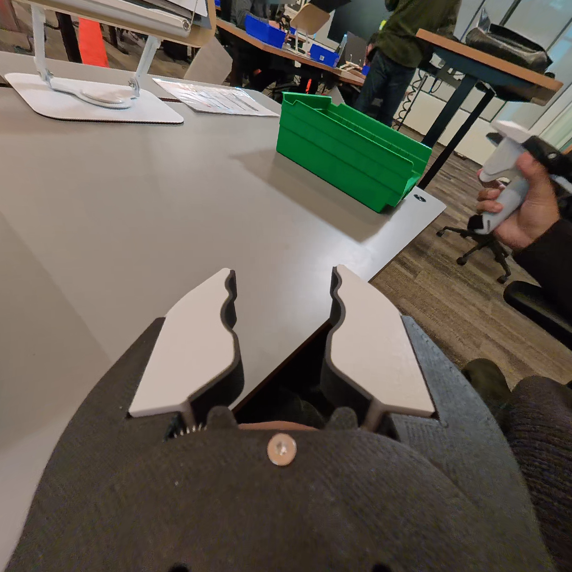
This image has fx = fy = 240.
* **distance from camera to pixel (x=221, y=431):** 53 mm.
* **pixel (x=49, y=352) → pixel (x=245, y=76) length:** 3393 mm.
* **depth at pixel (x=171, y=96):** 555 mm.
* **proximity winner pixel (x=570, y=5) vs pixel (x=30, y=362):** Pixel (x=30, y=362).
